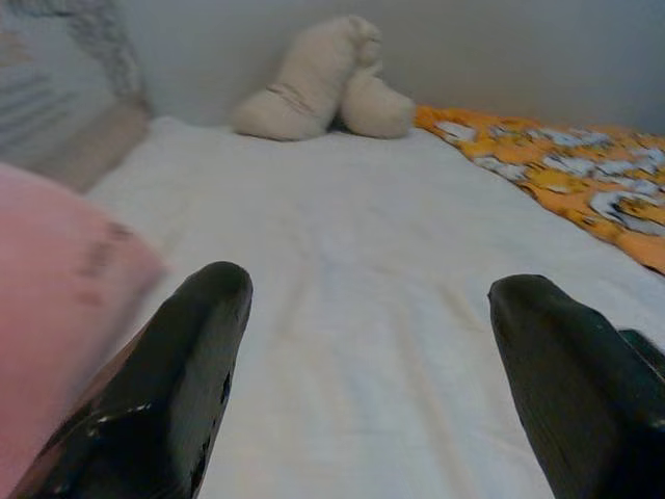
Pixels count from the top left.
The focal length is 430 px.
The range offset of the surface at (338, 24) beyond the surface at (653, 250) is 43.5 centimeters.
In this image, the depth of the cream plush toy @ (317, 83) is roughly 101.8 centimeters.
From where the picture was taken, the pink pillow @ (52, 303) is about 27.2 centimeters away.
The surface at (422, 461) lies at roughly 28.7 centimeters from the camera.
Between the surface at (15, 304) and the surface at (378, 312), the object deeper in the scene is the surface at (378, 312).
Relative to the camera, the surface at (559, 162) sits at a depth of 93.1 centimeters.
